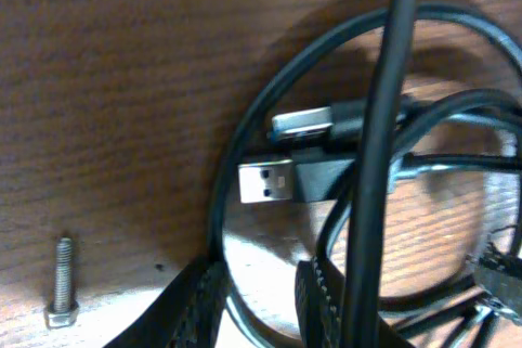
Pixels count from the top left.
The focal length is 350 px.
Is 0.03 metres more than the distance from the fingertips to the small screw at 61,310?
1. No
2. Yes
1
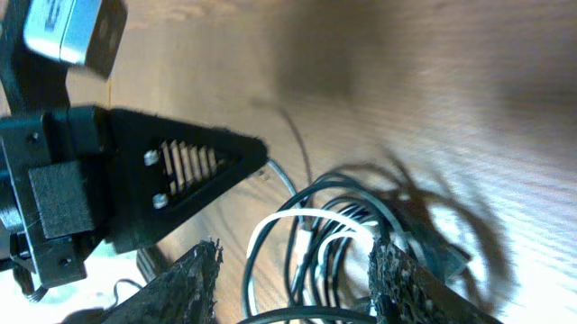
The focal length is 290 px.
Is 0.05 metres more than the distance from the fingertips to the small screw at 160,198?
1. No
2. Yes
1
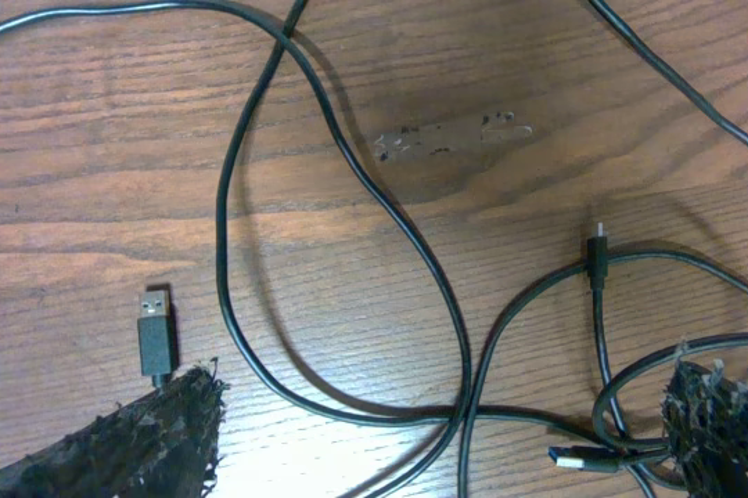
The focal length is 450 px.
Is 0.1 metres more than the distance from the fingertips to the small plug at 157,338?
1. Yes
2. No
2
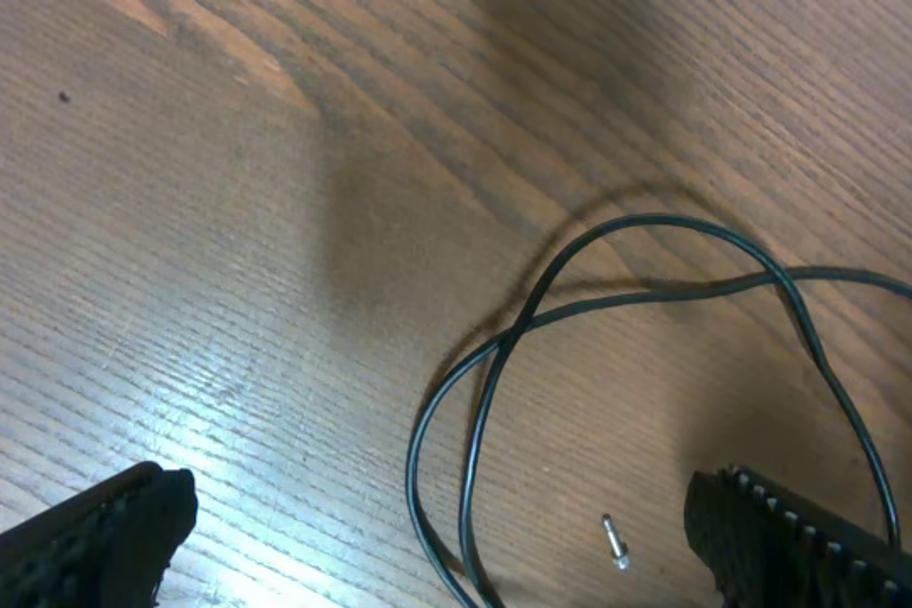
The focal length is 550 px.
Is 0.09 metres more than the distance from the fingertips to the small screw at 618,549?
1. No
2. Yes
1
